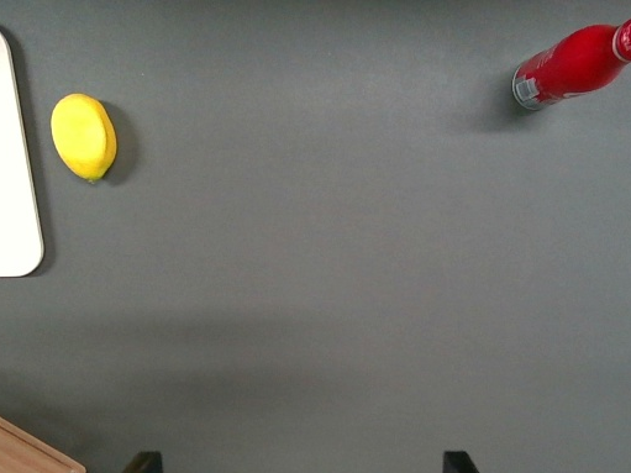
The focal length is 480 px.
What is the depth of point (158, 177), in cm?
52.9
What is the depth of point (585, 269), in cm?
56.6
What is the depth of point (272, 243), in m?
0.550
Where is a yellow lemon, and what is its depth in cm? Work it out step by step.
Position in the image: (82, 129)
Endpoints: (57, 150), (111, 123)
Size in the image = √((111 - 57)² + (150 - 123)²) = 60 px
Physical size ≈ 6.0 cm
Distance from the camera = focal length · physical size / size in the image = 480 · 6.0 / 60 = 48.0 cm
